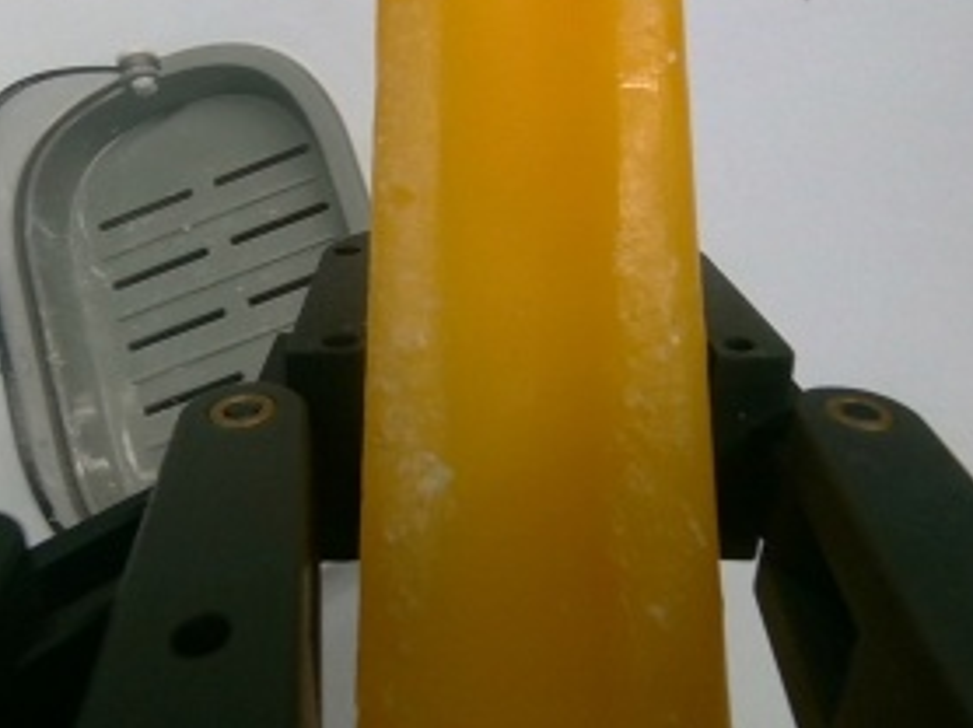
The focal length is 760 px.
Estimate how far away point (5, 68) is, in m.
0.224
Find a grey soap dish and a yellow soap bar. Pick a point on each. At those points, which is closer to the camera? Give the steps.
Grey soap dish: at (166, 190), depth ~ 19.0 cm
Yellow soap bar: at (537, 512), depth ~ 7.0 cm
Depths: 7.0 < 19.0
Answer: yellow soap bar
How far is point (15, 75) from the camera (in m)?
0.224
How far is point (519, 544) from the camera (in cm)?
7.0
